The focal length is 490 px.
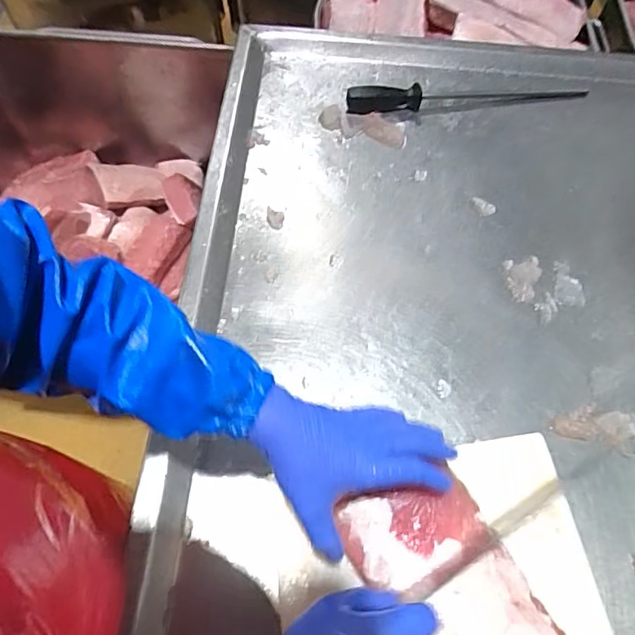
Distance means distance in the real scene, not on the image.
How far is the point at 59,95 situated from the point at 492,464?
1304 millimetres

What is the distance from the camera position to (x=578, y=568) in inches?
18.57

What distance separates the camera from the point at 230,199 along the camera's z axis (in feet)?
2.22

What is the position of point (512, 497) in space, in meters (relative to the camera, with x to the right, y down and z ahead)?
(0.200, 0.184, 0.502)

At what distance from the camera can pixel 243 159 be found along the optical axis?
28.98 inches

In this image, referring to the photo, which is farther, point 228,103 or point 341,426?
point 228,103

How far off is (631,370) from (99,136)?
1.35 m

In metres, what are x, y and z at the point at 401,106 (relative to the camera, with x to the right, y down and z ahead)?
(0.133, -0.336, 0.781)

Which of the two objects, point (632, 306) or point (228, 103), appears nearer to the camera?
point (632, 306)

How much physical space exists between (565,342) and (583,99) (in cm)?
45.5

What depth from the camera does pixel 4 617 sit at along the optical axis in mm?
237

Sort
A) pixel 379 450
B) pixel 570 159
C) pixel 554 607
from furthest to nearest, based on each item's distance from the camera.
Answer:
pixel 570 159
pixel 554 607
pixel 379 450

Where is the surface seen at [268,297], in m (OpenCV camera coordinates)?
(-0.063, -0.025, 0.626)

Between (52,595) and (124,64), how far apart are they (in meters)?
1.15

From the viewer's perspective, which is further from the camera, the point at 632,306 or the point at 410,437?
the point at 632,306

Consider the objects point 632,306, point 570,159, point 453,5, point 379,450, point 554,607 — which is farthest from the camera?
point 453,5

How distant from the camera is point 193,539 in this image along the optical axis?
49.0 centimetres

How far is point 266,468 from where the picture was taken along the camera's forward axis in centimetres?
52.7

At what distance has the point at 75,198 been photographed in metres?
1.18

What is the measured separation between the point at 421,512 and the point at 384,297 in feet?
0.92

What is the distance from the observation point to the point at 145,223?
121.3cm

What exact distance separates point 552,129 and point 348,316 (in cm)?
47.5

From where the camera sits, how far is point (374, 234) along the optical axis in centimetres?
68.3
